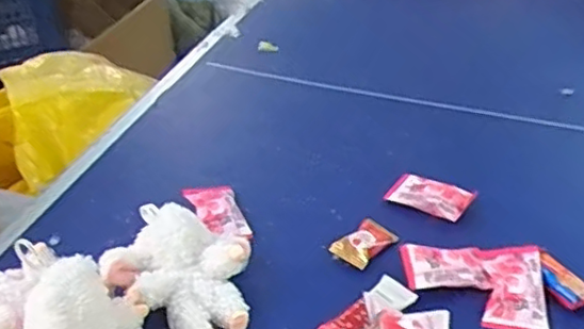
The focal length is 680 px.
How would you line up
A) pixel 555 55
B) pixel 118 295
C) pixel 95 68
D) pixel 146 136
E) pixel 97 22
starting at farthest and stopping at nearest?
pixel 97 22 > pixel 555 55 > pixel 95 68 > pixel 146 136 > pixel 118 295

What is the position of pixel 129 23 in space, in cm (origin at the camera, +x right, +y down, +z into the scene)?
(-38.8, -33.6, 161.5)

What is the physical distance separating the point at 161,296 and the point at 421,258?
22.7cm

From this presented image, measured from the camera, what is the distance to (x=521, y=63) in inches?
44.52

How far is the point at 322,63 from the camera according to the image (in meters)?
1.067

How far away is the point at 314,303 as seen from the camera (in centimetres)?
59.4

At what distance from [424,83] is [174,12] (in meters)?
0.959

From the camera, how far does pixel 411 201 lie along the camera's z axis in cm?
69.4

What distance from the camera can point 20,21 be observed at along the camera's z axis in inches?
54.78

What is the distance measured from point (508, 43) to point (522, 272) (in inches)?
25.26

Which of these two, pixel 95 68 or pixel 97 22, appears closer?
pixel 95 68

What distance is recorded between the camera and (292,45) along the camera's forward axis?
105.3 cm

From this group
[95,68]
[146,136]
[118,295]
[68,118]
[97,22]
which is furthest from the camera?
[97,22]

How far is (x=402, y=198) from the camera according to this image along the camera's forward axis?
27.41 inches

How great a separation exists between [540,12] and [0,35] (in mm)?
1065

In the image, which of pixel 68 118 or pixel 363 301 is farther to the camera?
pixel 68 118

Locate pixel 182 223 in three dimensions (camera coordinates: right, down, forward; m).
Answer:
(-0.095, 0.051, 0.590)

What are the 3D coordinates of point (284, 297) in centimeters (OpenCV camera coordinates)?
(-0.7, 11.7, 59.9)

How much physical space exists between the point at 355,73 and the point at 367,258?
520 millimetres

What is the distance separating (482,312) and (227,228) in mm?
241

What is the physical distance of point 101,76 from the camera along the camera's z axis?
3.227 ft

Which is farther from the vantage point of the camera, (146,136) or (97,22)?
(97,22)

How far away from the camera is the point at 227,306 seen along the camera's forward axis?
0.559 metres
